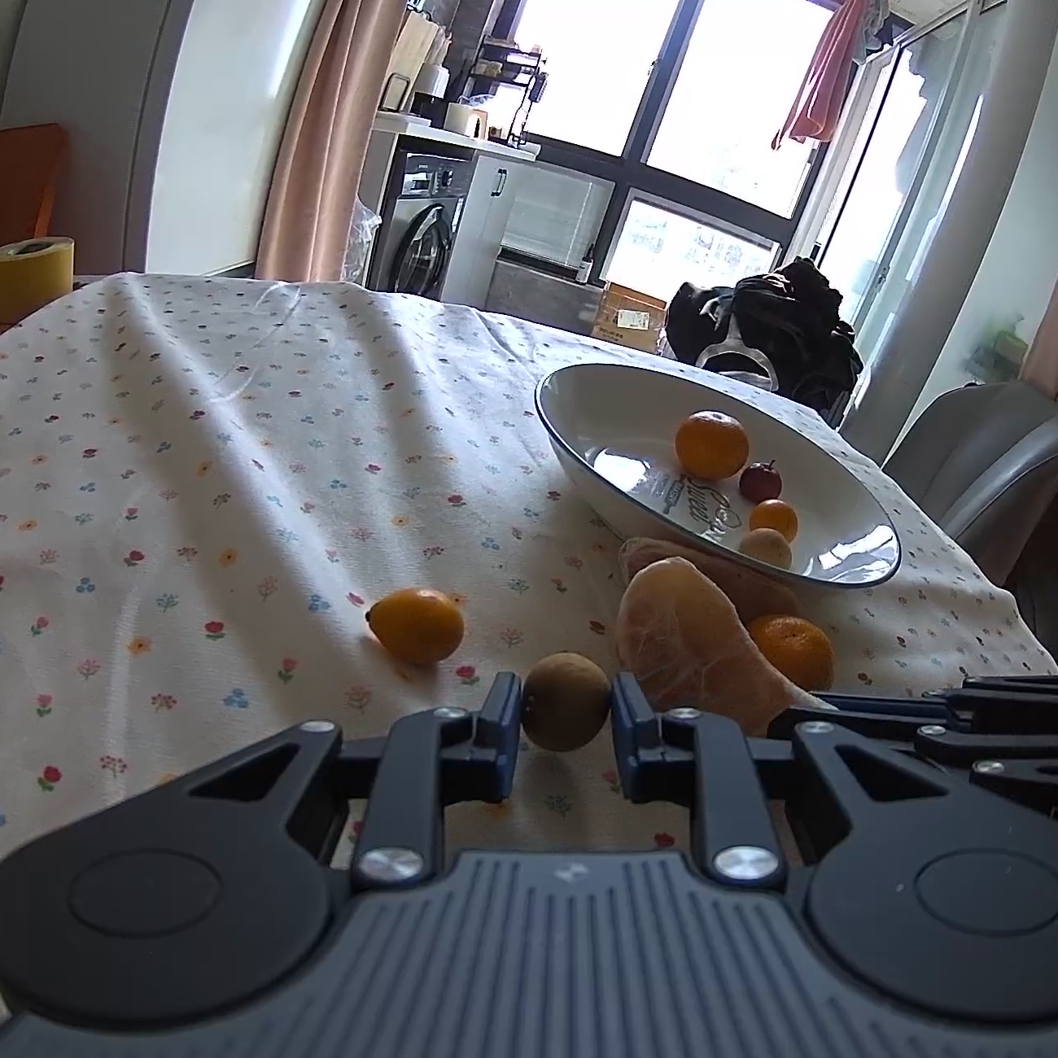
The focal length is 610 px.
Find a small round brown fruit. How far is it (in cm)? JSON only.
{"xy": [566, 700], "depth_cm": 15.0}
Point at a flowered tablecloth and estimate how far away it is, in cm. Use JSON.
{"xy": [168, 504], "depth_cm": 19.8}
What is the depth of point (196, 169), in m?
0.706
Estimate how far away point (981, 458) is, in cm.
100.4
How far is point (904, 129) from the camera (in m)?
1.507
